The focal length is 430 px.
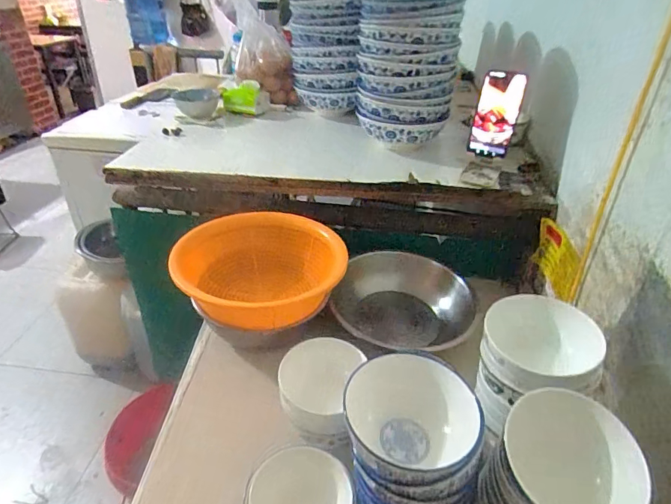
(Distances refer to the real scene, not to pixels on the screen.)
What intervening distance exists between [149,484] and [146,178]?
575 mm

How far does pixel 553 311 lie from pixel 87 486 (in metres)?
1.461

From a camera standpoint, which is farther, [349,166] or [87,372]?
[87,372]

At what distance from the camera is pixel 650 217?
0.560 metres

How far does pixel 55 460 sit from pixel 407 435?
57.14 inches

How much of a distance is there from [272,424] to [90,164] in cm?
125.7

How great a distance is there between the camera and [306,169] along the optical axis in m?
1.203

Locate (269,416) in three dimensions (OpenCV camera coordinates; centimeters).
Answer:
(-9.9, 24.7, 64.8)

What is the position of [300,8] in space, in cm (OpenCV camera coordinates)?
(-8.9, -62.0, 108.2)

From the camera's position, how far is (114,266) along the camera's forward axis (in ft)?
4.792

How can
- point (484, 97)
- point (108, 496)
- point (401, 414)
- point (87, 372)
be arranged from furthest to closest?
point (87, 372) → point (108, 496) → point (484, 97) → point (401, 414)

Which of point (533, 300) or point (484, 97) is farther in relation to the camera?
point (484, 97)

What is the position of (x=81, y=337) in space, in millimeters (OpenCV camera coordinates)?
(-1004, 335, 1683)

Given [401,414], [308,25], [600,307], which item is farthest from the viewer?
[308,25]

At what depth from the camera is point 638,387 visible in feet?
1.804

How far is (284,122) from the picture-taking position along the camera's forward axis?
1134 millimetres

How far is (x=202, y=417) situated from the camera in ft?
2.111

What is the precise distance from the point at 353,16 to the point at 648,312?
80.4 cm

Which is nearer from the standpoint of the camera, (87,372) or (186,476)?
(186,476)

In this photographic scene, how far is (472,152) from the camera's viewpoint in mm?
868

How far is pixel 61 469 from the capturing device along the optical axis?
137.0cm

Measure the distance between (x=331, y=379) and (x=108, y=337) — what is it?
1.382m

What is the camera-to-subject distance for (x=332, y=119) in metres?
1.166
